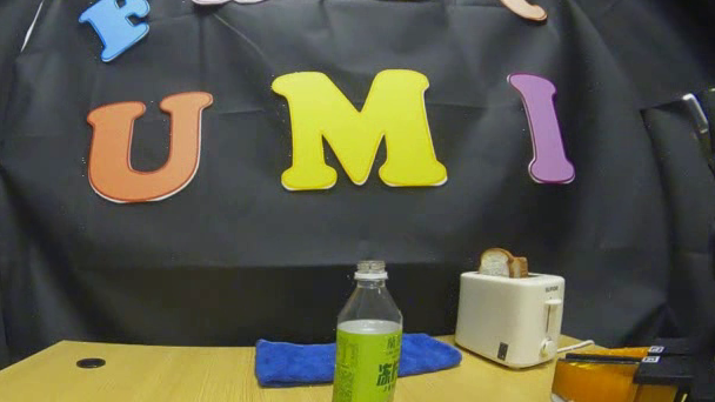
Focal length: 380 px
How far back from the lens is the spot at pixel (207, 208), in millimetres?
The depth is 670 mm.
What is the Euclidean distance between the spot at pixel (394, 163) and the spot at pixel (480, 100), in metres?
That's roughly 0.331 m.
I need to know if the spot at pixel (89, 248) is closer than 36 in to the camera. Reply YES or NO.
YES.
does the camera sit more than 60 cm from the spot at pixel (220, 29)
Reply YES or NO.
YES.
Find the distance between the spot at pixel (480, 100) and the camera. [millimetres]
It's roughly 874 mm from the lens.
